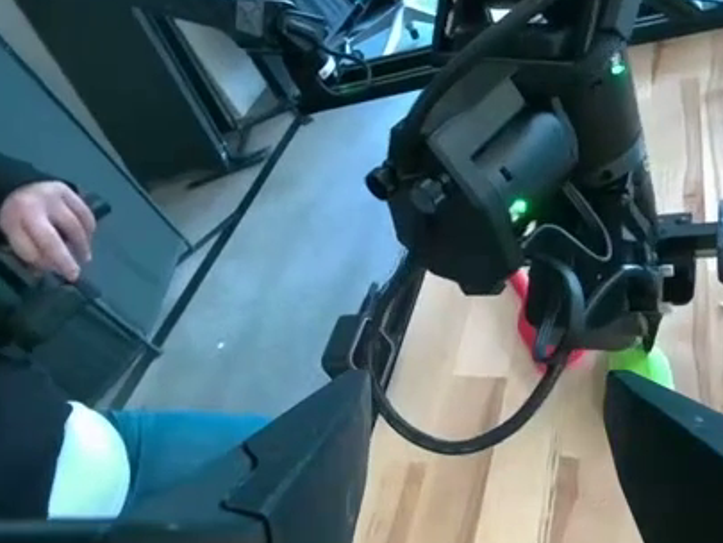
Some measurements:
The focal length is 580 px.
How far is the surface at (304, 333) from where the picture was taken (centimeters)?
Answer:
176.7 centimeters
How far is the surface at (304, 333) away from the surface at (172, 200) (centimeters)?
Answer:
133.4 centimeters
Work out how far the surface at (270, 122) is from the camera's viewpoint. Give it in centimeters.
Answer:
298.0 centimeters
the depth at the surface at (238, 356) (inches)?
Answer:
72.5 inches
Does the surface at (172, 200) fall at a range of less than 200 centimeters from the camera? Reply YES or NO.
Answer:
NO
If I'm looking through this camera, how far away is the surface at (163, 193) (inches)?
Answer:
114.3 inches
